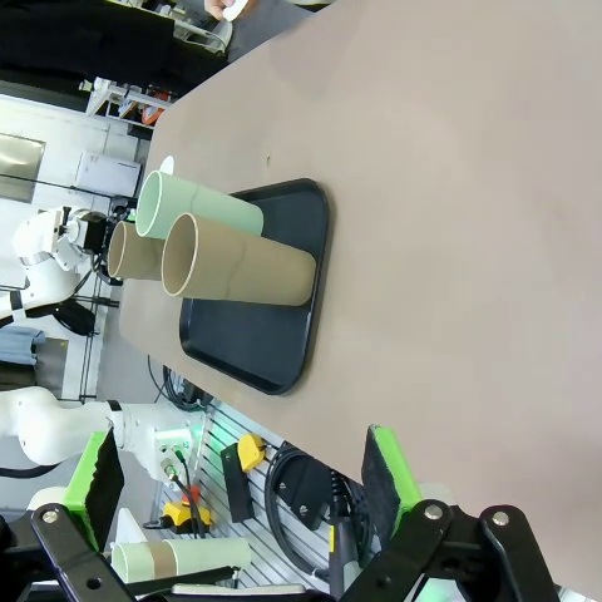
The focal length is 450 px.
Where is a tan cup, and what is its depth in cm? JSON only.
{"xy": [212, 260], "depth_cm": 42.5}
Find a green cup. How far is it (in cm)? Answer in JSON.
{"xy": [168, 197], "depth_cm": 52.7}
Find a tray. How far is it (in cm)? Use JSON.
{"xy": [251, 341], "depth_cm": 60.6}
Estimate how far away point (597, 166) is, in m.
0.243
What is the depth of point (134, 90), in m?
2.924
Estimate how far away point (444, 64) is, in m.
0.371
